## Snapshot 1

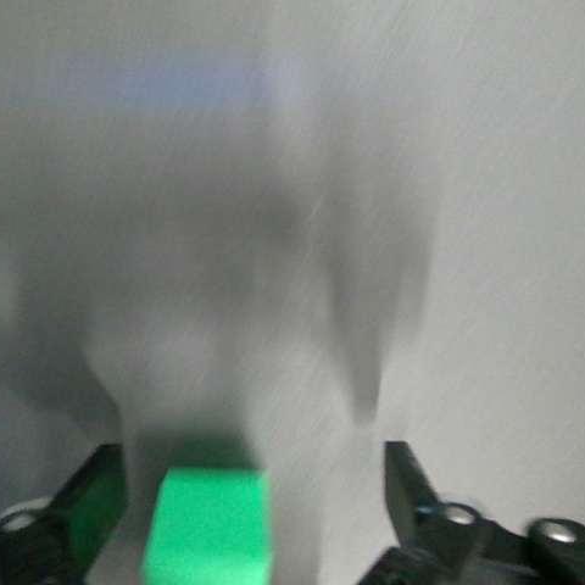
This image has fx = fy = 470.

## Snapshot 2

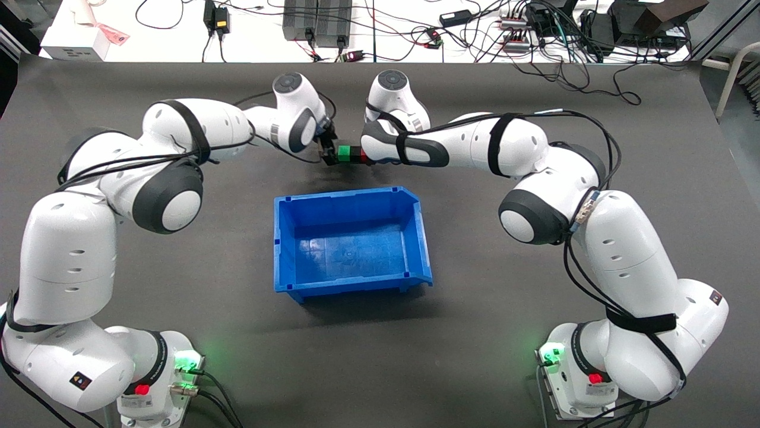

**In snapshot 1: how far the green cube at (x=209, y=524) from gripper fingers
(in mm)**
~30 millimetres.

